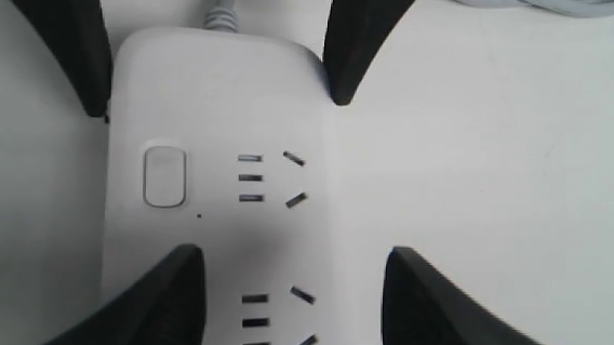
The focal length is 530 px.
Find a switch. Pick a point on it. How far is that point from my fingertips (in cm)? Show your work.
Where the fingertips would meet: pixel (296, 312), depth ~ 12.0 cm
Switch: pixel (165, 162), depth ~ 15.7 cm
Forward = object depth - fingertip depth = 15.7 - 12.0 = 3.7 cm
Right of the fingertips ~ -3.8 cm
Down from the fingertips ~ -3.4 cm
Distance = sqrt(forward**2 + right**2 + down**2) = sqrt(3.7**2 + (-3.8)**2 + (-3.4)**2) = 6.3 cm
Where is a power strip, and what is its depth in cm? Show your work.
Position in the image: (218, 114)
Opposite edges: (104, 245), (330, 226)
Apparent span = sqrt((330 - 104)**2 + (245 - 226)**2) = 227 px
True span ~ 6.7 cm
Distance from the camera = focal length * true span / apparent span = 530 * 6.7 / 227 = 15.6 cm
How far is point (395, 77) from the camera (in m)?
0.227
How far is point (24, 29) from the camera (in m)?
0.186
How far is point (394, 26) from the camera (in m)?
0.154
